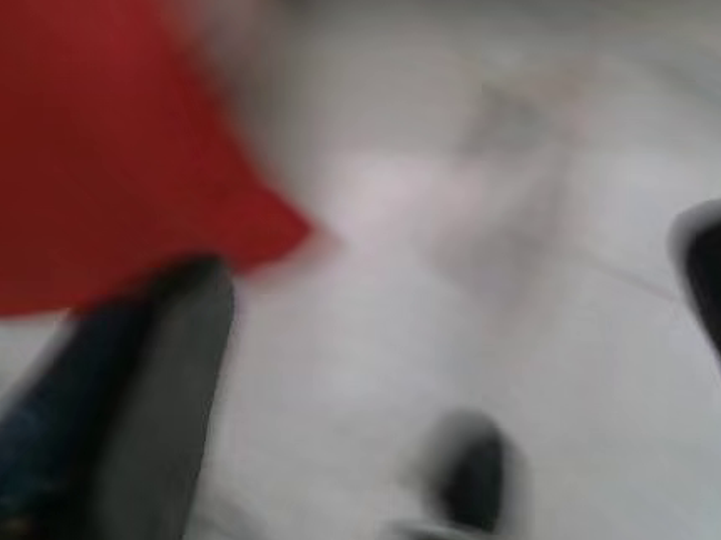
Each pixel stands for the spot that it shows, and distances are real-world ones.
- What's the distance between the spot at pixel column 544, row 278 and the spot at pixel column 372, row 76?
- 12 inches
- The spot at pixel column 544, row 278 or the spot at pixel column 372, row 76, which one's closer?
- the spot at pixel column 544, row 278
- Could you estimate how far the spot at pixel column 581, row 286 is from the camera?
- 24 inches
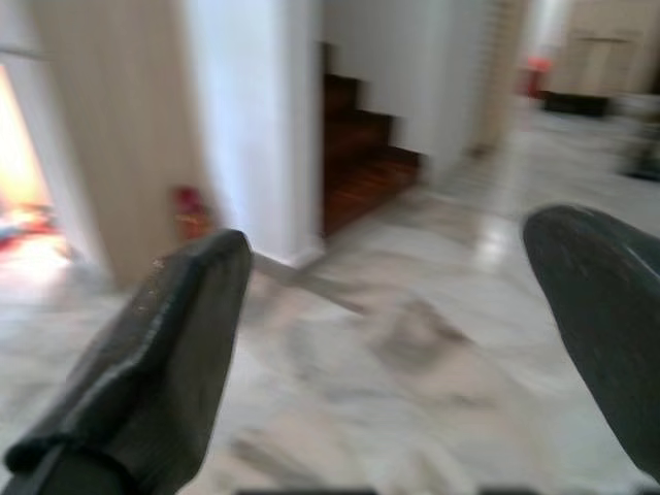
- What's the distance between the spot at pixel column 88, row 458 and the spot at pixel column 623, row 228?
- 4 inches
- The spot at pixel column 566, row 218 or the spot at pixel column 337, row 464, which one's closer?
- the spot at pixel column 566, row 218
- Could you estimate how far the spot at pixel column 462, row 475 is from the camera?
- 33 inches
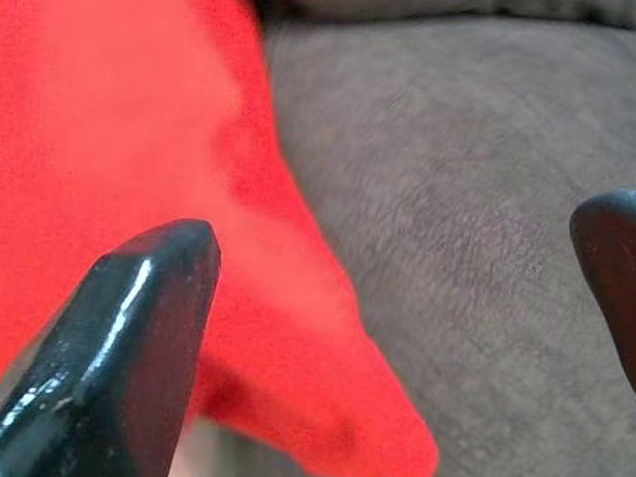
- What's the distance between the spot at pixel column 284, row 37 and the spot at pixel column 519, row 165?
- 5 inches
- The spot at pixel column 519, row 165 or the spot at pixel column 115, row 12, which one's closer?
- the spot at pixel column 115, row 12
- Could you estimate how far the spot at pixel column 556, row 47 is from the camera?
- 12 inches
